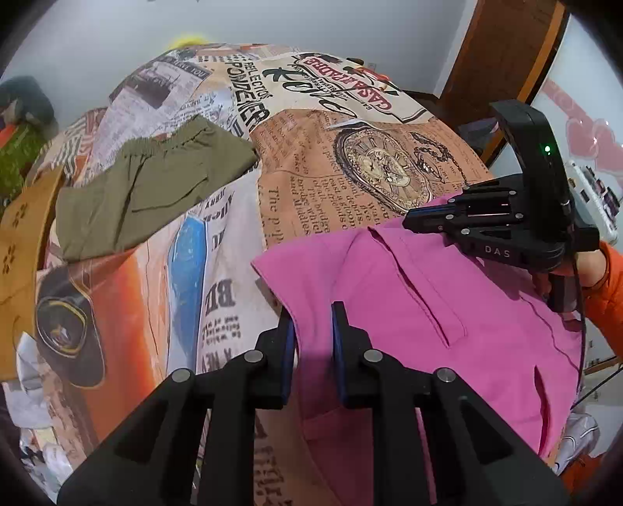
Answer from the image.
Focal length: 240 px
How far is the printed bed cover at column 351, row 167 to the point at column 367, row 214? (in centimeters) Just the number.
=> 6.7
Please determine whether the printed bed cover at column 351, row 167 is closer to the camera than the point at column 430, row 387. Reply YES or NO.
=> NO.
Say the depth of the point at column 451, row 77. (in centimeters) Just the number.
=> 147.7
How far off is the point at column 451, row 77 from the point at column 458, row 88? (in centimeters) Just the number.
=> 13.7
